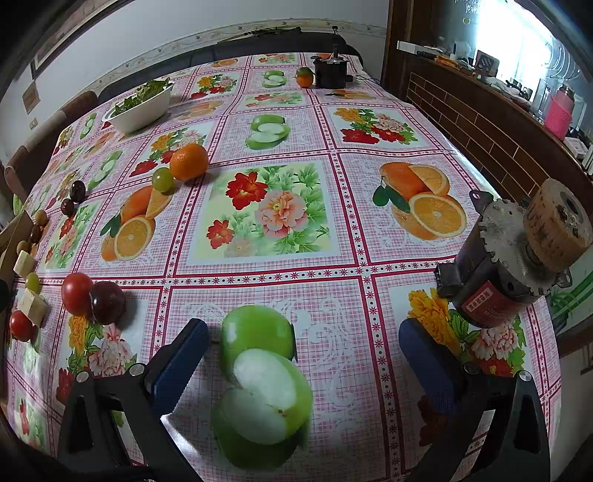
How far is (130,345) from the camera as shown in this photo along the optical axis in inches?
4.01

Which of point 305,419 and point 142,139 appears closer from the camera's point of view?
point 305,419

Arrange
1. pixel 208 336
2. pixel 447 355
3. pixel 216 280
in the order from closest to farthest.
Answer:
pixel 447 355 → pixel 208 336 → pixel 216 280

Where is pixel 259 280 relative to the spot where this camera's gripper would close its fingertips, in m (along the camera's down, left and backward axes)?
(-0.022, 0.026, 0.000)

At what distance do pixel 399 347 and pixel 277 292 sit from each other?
0.239ft

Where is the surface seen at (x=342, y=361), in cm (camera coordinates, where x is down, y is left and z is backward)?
(5.2, -1.9, -10.2)

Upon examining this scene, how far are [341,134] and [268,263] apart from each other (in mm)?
165

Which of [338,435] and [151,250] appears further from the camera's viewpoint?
[151,250]

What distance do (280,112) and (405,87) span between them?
1.176 metres

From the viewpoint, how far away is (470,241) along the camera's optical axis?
3.79 inches

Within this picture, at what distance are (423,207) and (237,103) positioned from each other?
1.029ft

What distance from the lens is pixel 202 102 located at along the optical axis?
1.041 feet

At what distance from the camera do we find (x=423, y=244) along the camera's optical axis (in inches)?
5.53

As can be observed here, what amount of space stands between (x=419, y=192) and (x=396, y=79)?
141.8cm

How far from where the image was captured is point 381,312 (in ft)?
0.382

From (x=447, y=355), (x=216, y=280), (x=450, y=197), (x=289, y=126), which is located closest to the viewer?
(x=447, y=355)

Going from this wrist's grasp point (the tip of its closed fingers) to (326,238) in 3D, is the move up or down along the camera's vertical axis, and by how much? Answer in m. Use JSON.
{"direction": "up", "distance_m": 0.047}

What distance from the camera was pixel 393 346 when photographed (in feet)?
0.343

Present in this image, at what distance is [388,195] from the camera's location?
166mm

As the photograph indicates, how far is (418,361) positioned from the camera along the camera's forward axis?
8.0 cm

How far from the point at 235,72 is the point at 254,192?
407 mm

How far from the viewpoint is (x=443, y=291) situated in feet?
0.366

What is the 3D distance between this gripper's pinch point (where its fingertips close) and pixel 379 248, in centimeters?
6.3

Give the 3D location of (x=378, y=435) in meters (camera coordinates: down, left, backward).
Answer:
(0.084, -0.036, -0.077)

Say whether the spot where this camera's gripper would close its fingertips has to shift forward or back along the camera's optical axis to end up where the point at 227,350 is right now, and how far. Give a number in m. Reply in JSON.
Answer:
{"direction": "back", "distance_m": 0.023}

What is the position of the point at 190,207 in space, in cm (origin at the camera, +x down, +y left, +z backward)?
(-3.9, 9.1, -16.6)
